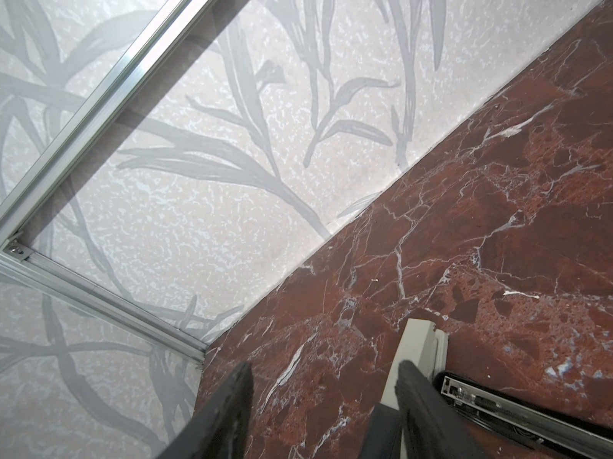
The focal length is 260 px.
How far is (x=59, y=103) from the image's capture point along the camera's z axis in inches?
15.75

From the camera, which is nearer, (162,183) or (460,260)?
(460,260)

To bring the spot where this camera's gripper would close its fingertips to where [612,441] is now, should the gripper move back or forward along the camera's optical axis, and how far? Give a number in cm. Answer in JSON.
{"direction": "forward", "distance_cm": 3.9}

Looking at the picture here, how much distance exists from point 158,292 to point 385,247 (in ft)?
1.531

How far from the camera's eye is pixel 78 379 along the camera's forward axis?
44.4 centimetres

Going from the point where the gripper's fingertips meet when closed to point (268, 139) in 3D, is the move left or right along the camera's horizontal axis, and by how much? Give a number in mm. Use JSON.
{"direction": "left", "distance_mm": 70}

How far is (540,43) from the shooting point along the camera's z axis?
1.381ft

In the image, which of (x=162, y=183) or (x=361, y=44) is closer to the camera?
(x=361, y=44)

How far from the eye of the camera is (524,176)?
0.293 m

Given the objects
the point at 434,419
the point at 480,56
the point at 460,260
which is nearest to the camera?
the point at 434,419

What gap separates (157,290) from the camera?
554mm

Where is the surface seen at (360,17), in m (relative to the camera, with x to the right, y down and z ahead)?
(0.086, -0.311, 0.397)

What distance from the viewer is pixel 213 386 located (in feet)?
1.581

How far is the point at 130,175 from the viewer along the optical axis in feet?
1.491

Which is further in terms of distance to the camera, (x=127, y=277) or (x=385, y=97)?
(x=127, y=277)

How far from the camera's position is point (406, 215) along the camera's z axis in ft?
1.309

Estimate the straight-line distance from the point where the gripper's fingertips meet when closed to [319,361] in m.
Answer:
0.276

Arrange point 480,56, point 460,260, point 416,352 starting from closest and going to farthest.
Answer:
point 416,352 → point 460,260 → point 480,56

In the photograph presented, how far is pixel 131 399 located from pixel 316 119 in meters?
0.565

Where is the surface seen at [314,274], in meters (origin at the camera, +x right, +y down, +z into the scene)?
(0.017, 0.076, 0.473)

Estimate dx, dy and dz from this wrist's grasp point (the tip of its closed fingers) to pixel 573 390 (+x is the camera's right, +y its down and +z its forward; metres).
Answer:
(0.183, 0.056, 0.075)

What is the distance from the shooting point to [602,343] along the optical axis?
0.564ft

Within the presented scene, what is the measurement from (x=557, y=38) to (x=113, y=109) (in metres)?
0.707

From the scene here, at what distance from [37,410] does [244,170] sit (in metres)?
0.435

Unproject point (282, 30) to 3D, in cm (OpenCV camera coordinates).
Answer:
(-3.5, -28.3, 39.3)

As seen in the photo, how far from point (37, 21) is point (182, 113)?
0.185m

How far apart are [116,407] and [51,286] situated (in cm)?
22.7
